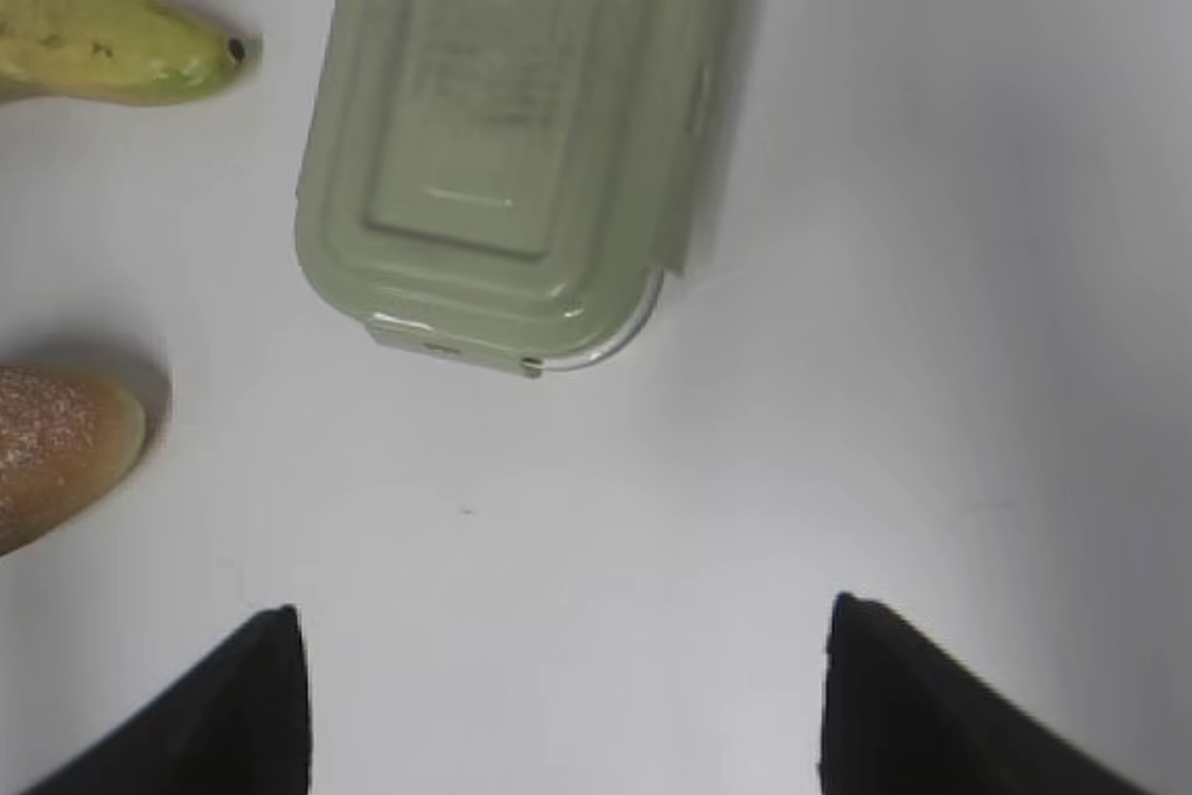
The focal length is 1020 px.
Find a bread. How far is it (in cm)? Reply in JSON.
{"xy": [11, 448], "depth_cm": 31.2}
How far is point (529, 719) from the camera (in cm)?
31.5
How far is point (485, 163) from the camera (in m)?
0.258
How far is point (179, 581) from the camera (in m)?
0.351
